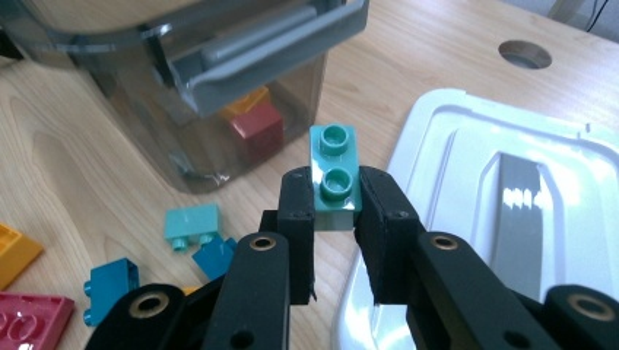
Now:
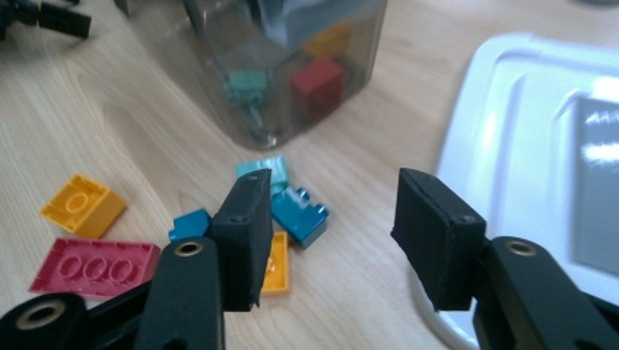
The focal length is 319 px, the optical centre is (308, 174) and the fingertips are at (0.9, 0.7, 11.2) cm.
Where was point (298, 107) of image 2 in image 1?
[238, 150]
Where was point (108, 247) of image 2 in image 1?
[13, 299]
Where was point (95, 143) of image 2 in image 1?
[18, 176]
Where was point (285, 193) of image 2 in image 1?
[214, 243]
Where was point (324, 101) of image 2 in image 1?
[265, 144]
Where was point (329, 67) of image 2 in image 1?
[269, 114]
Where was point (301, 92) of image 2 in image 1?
[240, 136]
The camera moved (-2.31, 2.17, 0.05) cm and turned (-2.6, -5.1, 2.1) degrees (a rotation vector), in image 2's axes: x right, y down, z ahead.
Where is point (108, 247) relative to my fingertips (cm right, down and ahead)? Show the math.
Same point in image 1: (13, 299)
Lens distortion: small
With the camera's turn undone = (13, 299) rotated by (2.6, 5.1, -2.1) degrees = (70, 284)
Shift in x = 70 - 108 = -38 px
Pixels from centre = 70 - 308 = -238 px
Depth = (focal length * move right - pixels from centre * move ahead) / shift = (319 * (-2.31) - (-238) * 0.05) / (-38) = (-736.89 - (-11.9)) / (-38) = -724.99 / (-38) = 19.1 cm
Right of the camera = (x - centre x) * depth / focal length = (108 - 308) * 19.1 / 319 = -12.0 cm
Down from the camera = (y - centre y) * depth / focal length = (247 - 174) * 19.1 / 319 = 4.4 cm
From the fingertips = (right, down, depth) - fingertips = (-12.0, 4.4, 19.1) - (0.9, 0.7, 11.2) = (-12.9, 3.7, 7.9) cm
If I closed now, would that point be between the fingertips? no
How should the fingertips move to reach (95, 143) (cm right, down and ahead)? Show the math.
Same point in image 1: (18, 176)
Lens distortion: small
With the camera's turn undone = (18, 176) rotated by (2.6, 5.1, -2.1) degrees = (66, 171)
Shift in x = 66 - 95 = -29 px
Pixels from centre = 66 - 308 = -242 px
Depth = (focal length * move right - pixels from centre * move ahead) / shift = (319 * (-2.31) - (-242) * 0.05) / (-29) = (-736.89 - (-12.1)) / (-29) = -724.79 / (-29) = 25.0 cm
Right of the camera ≈ -16.9 cm
Down from the camera ≈ -2.5 cm
From the fingertips = (right, down, depth) - fingertips = (-16.9, -2.5, 25.0) - (0.9, 0.7, 11.2) = (-17.8, -3.2, 13.8) cm
If I closed now, would that point be between the fingertips? no
